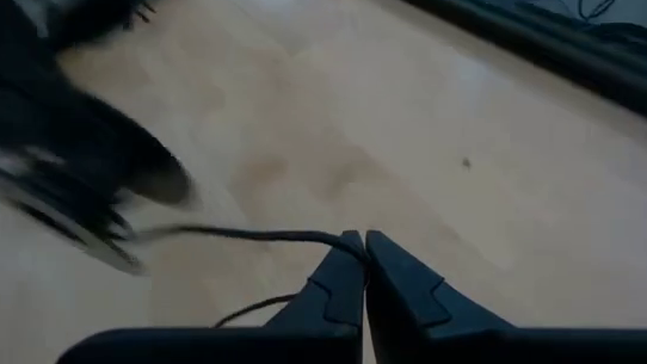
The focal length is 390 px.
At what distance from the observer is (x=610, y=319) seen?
17.2 cm

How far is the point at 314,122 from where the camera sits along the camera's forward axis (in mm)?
285

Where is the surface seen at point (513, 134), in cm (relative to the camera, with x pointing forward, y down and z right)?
(23.7, -2.9, 11.7)

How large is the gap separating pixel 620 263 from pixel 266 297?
18.0 centimetres

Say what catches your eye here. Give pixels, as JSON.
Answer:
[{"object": "wire", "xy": [326, 239]}]

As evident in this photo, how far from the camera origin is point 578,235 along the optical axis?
0.20 meters

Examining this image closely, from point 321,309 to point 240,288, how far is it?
6.94 inches

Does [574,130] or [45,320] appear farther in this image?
[45,320]

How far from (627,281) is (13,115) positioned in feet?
0.87

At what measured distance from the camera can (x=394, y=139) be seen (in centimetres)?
25.8

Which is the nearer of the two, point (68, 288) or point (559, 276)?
point (559, 276)

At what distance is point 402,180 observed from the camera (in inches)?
9.41

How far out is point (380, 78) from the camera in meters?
0.29

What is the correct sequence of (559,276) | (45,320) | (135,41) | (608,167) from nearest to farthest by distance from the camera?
1. (559,276)
2. (608,167)
3. (45,320)
4. (135,41)

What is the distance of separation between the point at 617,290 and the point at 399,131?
5.75 inches

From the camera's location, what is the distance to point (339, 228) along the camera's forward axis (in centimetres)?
23.2

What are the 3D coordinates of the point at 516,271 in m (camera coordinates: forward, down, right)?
(0.193, 0.045, 0.097)

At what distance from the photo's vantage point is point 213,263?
241mm
